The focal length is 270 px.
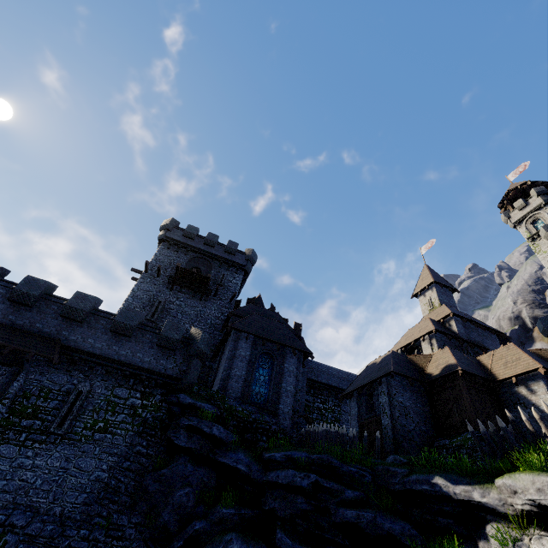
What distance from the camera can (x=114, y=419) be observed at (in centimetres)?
1546

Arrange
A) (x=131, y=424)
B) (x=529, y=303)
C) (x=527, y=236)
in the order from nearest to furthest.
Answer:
(x=131, y=424), (x=527, y=236), (x=529, y=303)

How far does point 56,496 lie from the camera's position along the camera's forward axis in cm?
1295

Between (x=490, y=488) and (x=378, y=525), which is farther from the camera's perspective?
(x=378, y=525)

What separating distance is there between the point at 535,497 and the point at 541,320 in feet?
99.7

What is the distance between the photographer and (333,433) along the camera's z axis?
1731cm

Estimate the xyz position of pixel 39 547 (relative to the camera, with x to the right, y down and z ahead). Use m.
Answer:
(-9.95, 11.62, 11.64)

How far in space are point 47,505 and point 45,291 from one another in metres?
11.6

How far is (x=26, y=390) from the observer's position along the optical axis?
14.8 m

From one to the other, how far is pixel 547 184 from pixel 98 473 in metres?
68.9

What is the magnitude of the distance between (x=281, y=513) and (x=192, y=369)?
362 inches

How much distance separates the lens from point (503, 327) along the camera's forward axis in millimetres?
75750

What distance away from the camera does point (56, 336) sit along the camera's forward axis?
54.0 ft

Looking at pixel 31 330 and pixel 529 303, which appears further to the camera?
pixel 529 303

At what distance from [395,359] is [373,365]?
9.14 ft

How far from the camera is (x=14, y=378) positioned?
15.2 m

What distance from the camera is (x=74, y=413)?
48.8 ft

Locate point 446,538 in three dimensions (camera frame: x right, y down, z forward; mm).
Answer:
(6661, 10198, 10578)

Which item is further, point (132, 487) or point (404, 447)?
point (404, 447)

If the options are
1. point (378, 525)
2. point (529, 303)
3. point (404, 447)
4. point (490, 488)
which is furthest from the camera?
point (529, 303)

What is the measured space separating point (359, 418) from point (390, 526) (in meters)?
11.6

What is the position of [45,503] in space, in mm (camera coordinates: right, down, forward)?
(-10586, 10626, 12711)

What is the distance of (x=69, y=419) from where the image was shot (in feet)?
48.0
